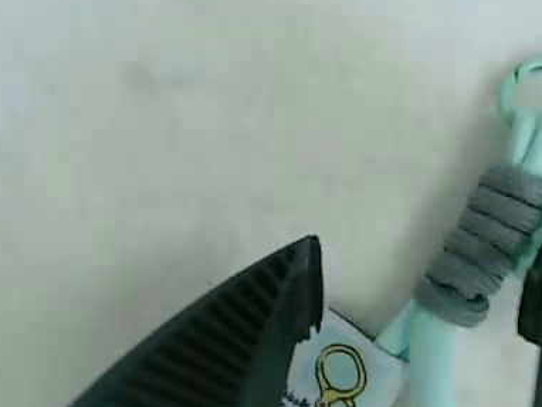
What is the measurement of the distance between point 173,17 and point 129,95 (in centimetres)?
2.5

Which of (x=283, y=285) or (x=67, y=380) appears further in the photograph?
(x=67, y=380)

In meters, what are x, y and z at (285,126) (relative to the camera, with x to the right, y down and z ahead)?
(0.004, -0.021, 0.176)

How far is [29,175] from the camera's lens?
0.190 meters

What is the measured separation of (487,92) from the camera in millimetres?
164

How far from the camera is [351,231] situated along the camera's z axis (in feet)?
0.565

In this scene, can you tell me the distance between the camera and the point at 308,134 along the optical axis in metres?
0.175

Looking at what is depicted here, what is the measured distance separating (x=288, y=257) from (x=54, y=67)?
0.099 m

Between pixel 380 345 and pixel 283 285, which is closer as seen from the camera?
pixel 283 285

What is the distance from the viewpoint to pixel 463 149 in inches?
6.52

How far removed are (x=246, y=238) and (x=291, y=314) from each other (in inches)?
2.27

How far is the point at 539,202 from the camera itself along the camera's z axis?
153 mm

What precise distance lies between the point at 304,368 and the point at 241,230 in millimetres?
40

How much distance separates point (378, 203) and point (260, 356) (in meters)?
0.078

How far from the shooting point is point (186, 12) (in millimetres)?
179

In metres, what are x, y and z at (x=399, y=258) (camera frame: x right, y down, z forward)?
(0.034, 0.015, 0.169)

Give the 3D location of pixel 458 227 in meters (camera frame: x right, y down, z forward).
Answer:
(0.047, 0.006, 0.160)

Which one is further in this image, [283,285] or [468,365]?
[468,365]

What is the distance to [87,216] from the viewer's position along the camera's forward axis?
0.616 ft

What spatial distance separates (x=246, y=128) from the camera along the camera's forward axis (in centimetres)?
17.9
